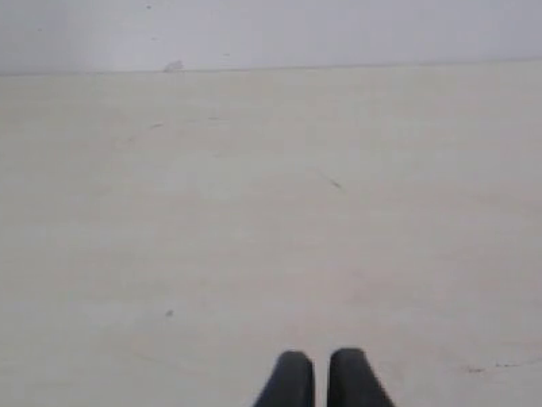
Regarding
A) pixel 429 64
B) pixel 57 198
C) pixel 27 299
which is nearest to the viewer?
pixel 27 299

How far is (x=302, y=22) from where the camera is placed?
0.640m

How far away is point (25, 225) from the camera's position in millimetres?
484

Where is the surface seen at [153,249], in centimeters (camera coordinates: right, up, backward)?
(-7.6, -3.0, -44.3)

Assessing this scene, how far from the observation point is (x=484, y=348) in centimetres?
34.0

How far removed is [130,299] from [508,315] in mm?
219

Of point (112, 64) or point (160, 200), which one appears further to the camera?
point (112, 64)

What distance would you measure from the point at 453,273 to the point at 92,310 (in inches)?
8.43

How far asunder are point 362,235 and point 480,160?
126mm

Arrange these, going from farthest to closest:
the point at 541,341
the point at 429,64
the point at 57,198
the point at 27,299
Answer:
the point at 429,64
the point at 57,198
the point at 27,299
the point at 541,341

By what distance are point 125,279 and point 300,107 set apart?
0.815 feet

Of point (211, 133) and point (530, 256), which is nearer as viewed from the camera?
point (530, 256)

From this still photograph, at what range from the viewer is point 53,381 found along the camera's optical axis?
0.358m

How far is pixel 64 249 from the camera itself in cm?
45.4

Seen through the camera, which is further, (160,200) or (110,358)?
(160,200)

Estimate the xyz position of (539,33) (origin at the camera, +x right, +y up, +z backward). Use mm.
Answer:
(248, 157, -605)

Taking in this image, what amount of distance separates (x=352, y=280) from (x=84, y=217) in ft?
0.668

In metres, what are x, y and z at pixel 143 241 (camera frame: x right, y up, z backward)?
(-0.084, -0.025, -0.453)

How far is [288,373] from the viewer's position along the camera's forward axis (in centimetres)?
10.4

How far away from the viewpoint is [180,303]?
396 mm

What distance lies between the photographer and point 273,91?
629mm

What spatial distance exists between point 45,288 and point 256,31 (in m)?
0.342

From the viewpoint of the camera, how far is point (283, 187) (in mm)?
490
